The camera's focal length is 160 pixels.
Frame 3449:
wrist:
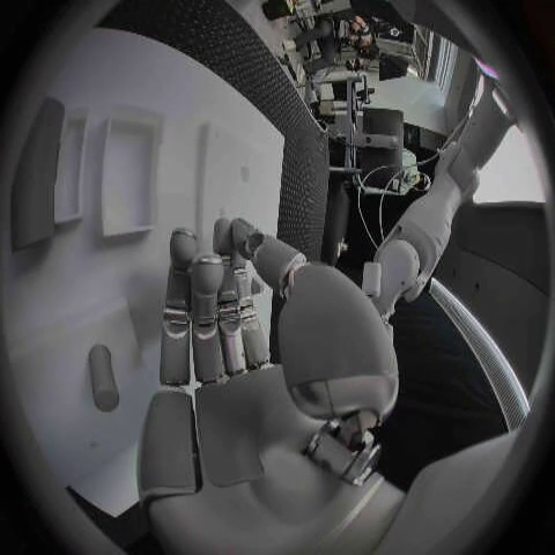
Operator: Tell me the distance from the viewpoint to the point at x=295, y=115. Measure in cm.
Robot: about 25.9 cm
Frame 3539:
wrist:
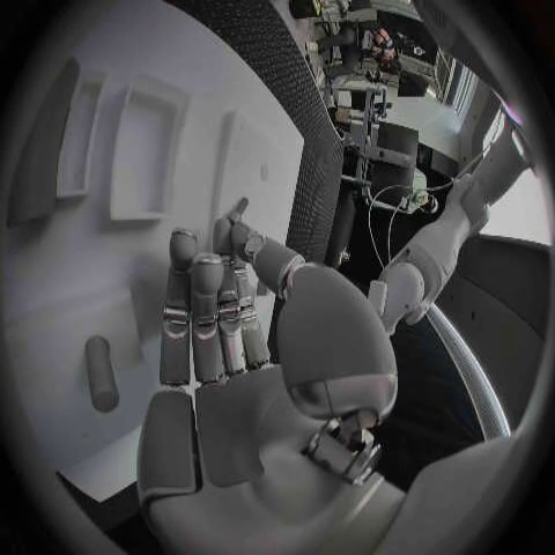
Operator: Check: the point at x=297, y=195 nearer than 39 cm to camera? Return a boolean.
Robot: true
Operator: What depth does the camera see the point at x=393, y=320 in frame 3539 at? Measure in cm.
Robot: about 21.9 cm
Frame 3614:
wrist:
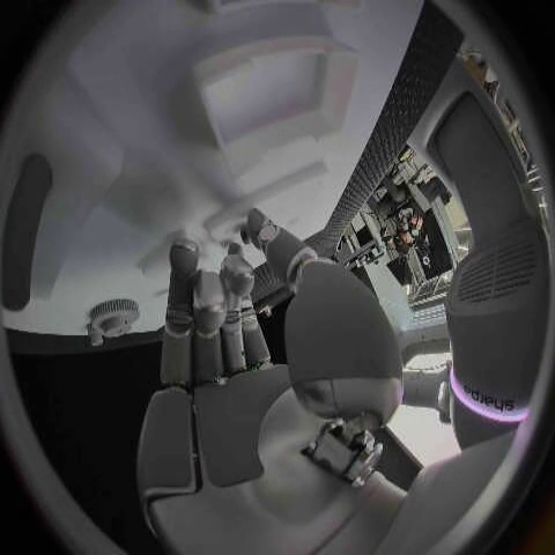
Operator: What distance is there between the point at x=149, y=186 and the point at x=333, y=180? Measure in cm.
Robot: about 16.9 cm
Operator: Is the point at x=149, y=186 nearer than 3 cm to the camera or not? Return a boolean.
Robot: false
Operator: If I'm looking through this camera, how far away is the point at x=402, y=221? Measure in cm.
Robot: about 203.3 cm
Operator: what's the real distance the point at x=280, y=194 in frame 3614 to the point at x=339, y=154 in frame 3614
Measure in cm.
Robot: about 6.5 cm
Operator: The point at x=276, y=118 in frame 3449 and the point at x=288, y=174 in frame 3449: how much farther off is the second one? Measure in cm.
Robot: about 6.8 cm
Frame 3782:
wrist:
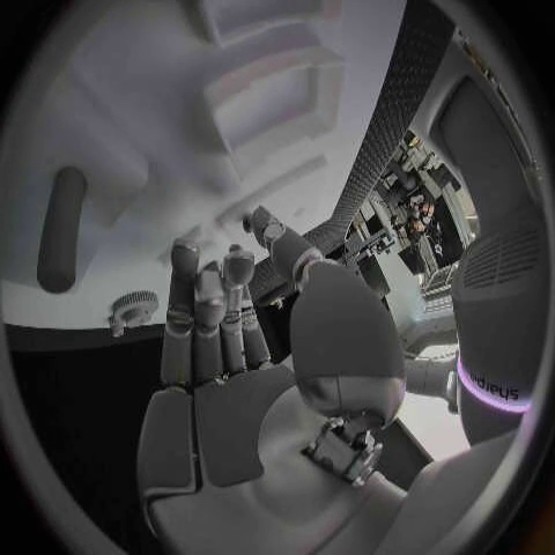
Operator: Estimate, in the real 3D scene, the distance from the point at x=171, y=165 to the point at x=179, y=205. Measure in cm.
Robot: about 3.0 cm
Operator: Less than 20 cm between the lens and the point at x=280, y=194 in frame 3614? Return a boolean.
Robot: true
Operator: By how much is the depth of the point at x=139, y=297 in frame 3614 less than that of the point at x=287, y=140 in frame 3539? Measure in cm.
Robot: 5.2 cm
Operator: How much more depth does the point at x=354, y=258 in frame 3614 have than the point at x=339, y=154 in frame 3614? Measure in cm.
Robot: about 116.0 cm
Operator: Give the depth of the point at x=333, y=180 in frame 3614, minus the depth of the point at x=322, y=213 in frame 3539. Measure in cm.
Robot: -28.0 cm
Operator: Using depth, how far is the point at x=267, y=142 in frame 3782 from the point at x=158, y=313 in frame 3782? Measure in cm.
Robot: about 26.7 cm
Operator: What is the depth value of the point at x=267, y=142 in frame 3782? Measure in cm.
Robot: about 8.9 cm
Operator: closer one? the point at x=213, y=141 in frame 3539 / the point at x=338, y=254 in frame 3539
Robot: the point at x=213, y=141 in frame 3539
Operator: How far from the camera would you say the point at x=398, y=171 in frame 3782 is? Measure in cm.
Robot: about 168.2 cm
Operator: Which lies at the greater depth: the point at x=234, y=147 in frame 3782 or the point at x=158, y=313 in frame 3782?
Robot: the point at x=158, y=313 in frame 3782
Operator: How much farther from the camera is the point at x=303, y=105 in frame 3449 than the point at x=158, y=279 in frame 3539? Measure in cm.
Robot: 17.3 cm
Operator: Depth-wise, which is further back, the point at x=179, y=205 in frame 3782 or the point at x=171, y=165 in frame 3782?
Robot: the point at x=179, y=205 in frame 3782
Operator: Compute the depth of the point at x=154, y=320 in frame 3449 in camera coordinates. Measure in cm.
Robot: about 11.4 cm
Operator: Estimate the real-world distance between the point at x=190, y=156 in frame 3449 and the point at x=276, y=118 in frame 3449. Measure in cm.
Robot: about 18.1 cm
